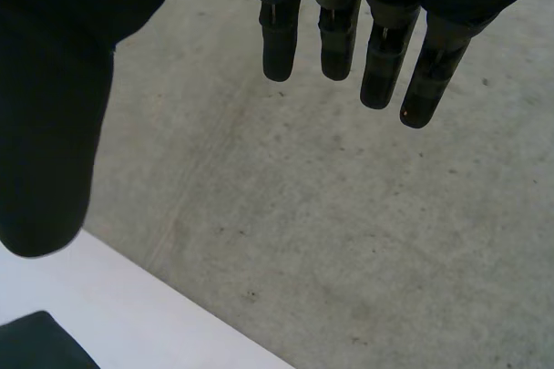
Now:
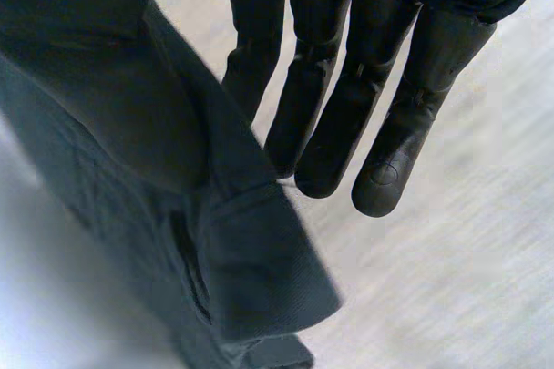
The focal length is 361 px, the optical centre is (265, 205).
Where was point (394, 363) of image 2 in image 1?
[325, 319]
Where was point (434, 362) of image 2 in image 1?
[352, 309]
